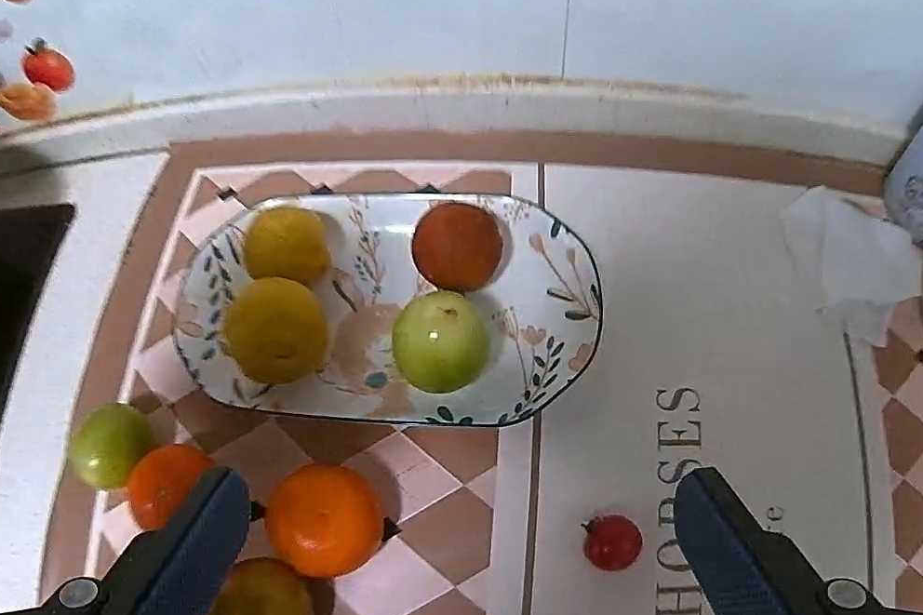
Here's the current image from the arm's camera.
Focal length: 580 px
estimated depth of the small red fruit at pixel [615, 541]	278 mm
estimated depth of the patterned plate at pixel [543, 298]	358 mm
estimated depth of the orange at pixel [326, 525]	267 mm
